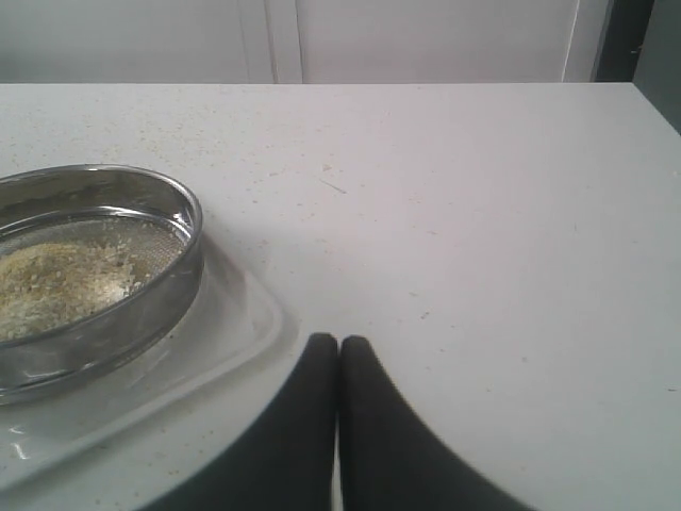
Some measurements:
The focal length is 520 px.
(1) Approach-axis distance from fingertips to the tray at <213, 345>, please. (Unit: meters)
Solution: Still 0.198 meters.
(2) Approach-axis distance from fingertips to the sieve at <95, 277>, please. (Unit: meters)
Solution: Still 0.241 meters.
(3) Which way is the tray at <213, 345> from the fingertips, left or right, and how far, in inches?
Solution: Roughly 3.1 inches left.
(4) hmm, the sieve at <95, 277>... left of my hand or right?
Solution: My answer: left.
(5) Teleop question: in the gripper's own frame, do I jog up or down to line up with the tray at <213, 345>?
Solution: It's down in the gripper's frame.
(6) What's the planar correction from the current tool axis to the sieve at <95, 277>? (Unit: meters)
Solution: You'd move 0.170 meters left and 0.089 meters down.
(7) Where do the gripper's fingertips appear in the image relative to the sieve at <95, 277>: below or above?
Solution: In the image, the gripper's fingertips are below the sieve at <95, 277>.
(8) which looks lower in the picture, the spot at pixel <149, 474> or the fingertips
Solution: In the picture, the spot at pixel <149, 474> appears lower than the fingertips.
